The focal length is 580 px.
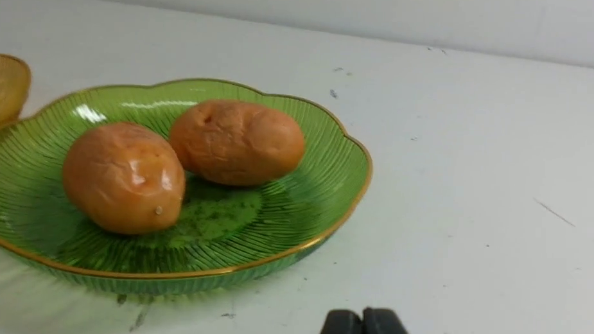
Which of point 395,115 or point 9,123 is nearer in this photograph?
point 9,123

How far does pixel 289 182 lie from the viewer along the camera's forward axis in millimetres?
421

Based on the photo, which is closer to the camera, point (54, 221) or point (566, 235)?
point (54, 221)

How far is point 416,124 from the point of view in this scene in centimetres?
55.3

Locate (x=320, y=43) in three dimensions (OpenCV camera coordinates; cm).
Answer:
(2.9, -15.0, 72.0)

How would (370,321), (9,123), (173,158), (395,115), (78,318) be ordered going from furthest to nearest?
(395,115) > (9,123) > (173,158) > (78,318) > (370,321)

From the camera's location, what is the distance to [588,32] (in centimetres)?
72.3

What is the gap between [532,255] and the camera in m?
0.39

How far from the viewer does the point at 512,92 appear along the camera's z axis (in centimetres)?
64.4

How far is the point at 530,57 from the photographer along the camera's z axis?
766mm

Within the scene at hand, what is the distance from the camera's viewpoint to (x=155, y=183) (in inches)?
13.43

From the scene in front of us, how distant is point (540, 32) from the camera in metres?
0.73

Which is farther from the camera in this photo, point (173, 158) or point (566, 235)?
point (566, 235)

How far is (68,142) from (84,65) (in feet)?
0.62

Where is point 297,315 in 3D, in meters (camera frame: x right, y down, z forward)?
(0.000, 0.085, 0.328)

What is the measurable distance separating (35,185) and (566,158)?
0.43 m

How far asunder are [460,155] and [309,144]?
0.15 m

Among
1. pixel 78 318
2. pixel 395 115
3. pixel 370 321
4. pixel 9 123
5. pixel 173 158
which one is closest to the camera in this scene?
pixel 370 321

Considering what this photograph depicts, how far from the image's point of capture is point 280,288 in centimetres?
34.6

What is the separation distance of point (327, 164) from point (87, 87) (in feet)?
0.86

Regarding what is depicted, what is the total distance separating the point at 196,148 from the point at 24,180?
0.365 feet

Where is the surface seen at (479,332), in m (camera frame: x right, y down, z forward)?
(0.106, 0.096, 0.327)

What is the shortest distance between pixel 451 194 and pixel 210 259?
201 mm
